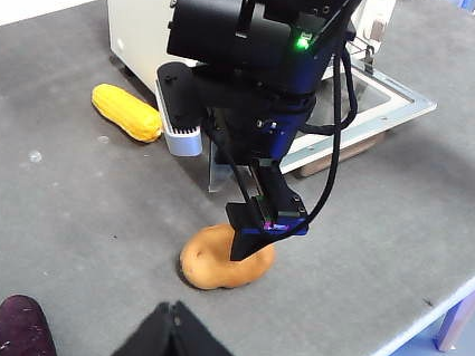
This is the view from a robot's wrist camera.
Sideways adjustment for the dark purple vegetable? Give it in centimeters. Estimate: 12.4 centimeters left.
Find the left/right offset of the orange-brown potato relative to the tips of the gripper. Give it in centimeters. Approximately 3.6 centimeters right.
Would the hand remain short of the dark purple vegetable following a 35 centimeters forward move along its axis? nope
For the gripper to line up with the dark purple vegetable, what vertical move in the gripper's frame is needed? Give it in centimeters. Just 17.7 centimeters down.
